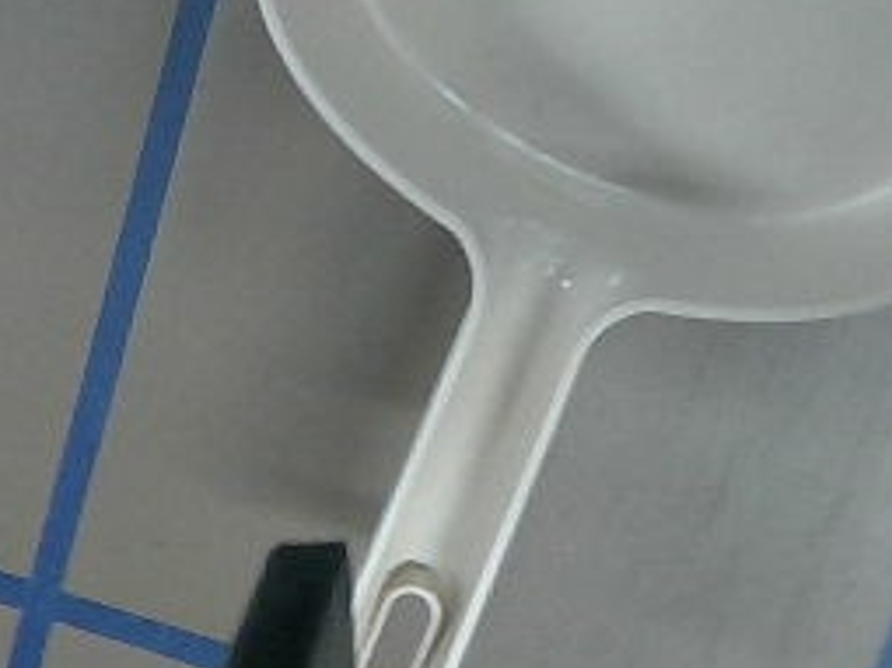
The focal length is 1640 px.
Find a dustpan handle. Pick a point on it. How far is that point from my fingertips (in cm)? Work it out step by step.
Where the fingertips would meet: pixel (695, 599), depth: about 15.9 cm
Dustpan handle: pixel (536, 313), depth: about 37.8 cm
Forward = object depth - fingertip depth = 37.8 - 15.9 = 21.9 cm
Right of the fingertips: about -2.1 cm
Down from the fingertips: about -1.3 cm
Total distance = sqrt(forward^2 + right^2 + down^2) = sqrt(21.9^2 + (-2.1)^2 + (-1.3)^2) = 22.0 cm
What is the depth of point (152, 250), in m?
0.453
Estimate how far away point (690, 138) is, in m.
0.429
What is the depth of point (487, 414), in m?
0.374
